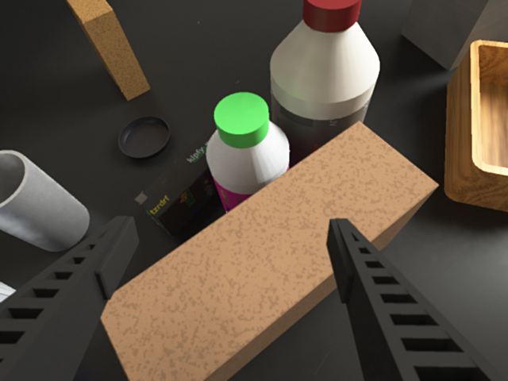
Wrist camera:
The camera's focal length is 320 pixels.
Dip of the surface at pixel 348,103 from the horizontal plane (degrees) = 89 deg
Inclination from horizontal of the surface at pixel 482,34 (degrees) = 90 deg
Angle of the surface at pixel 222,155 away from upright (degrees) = 32 deg
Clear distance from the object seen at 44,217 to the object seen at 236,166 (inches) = 4.6 inches
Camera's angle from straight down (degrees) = 29 deg
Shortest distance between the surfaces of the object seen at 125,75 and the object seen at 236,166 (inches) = 6.1 inches
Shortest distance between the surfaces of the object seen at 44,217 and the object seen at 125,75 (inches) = 4.8 inches
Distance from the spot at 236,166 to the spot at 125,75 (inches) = 8.1 inches
